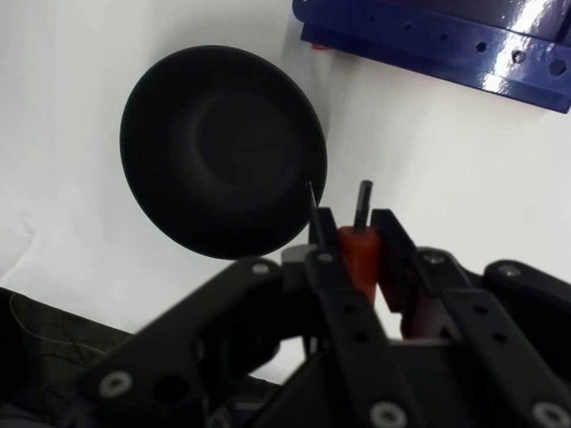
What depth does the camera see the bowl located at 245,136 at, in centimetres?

Close to 39.9 centimetres.

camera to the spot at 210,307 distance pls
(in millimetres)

Looks like 101 millimetres.

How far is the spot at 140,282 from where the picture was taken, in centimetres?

Roughly 50.3 centimetres.

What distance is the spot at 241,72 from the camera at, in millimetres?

That's 353 millimetres.

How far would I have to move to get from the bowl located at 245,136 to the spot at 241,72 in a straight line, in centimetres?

About 6.4 centimetres apart.

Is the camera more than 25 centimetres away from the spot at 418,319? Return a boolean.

false

